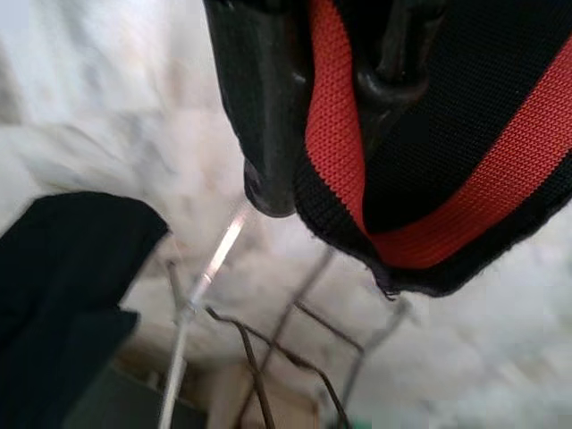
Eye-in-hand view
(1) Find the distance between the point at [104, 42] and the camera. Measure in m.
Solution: ~0.807 meters
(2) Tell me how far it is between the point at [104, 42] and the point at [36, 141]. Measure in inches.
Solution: ~15.0 inches
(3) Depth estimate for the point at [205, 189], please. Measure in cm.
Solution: ~103.5 centimeters
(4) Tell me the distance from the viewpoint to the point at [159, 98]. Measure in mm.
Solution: ~876 millimeters
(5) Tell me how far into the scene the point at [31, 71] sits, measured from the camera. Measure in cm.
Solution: ~86.1 centimeters
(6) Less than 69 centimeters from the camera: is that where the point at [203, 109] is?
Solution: No
